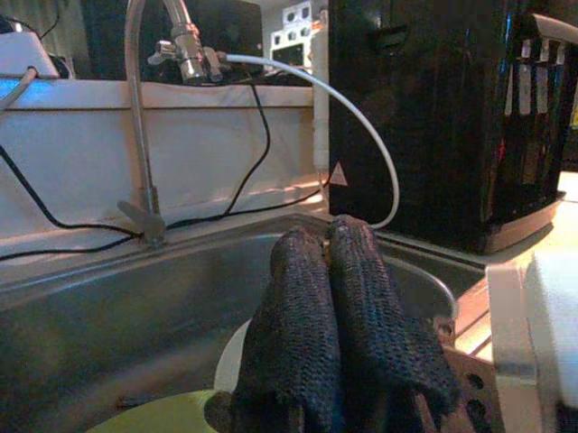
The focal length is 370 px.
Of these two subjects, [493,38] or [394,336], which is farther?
[493,38]

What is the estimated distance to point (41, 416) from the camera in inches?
15.80

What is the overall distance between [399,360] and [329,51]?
60.9 cm

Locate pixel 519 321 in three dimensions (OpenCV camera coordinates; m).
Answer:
(0.054, 0.024, 0.087)

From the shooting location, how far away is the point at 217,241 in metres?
0.56

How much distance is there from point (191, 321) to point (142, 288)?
0.310ft

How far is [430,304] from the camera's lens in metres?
0.44

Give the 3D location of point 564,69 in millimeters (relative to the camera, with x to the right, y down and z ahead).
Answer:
(413, -230, 550)

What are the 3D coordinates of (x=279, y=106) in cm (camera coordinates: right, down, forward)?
(-2.4, -21.4, 69.0)

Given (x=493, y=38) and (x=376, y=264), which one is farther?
(x=493, y=38)

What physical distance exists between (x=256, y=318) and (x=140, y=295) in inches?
18.60

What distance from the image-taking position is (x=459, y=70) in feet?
1.46

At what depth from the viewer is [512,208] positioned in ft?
1.73

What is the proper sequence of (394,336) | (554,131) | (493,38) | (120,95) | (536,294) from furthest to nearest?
(554,131) > (120,95) > (493,38) > (536,294) > (394,336)

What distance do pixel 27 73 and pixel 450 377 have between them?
0.52 m

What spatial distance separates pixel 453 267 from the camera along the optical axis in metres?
0.46

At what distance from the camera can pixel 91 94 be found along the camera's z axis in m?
0.47

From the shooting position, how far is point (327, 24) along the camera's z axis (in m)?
0.58

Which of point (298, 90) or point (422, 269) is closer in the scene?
point (422, 269)

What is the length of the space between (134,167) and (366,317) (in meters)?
0.54

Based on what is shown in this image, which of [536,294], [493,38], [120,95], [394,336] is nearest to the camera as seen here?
[394,336]

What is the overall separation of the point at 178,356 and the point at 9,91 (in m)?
0.40

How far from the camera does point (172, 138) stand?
1.877 ft
